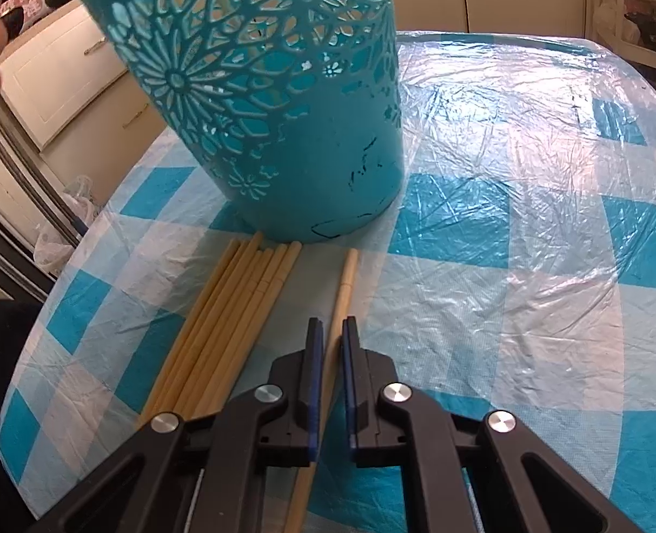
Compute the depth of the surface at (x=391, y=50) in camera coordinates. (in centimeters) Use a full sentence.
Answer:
The surface at (x=391, y=50) sits 11.2 cm from the camera.
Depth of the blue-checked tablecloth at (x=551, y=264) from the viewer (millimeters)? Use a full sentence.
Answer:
From the viewpoint of this photo, the blue-checked tablecloth at (x=551, y=264) is 121 mm away.
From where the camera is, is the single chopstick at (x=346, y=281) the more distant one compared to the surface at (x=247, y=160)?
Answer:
yes
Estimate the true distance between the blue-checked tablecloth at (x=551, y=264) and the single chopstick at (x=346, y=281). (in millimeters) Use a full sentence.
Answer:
The actual distance between the blue-checked tablecloth at (x=551, y=264) and the single chopstick at (x=346, y=281) is close to 92 mm.
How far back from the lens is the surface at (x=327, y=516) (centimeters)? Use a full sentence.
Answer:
The distance from the camera to the surface at (x=327, y=516) is 9.1 cm.
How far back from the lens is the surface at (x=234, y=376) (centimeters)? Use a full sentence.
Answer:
The z-distance from the camera to the surface at (x=234, y=376) is 13.0 cm.
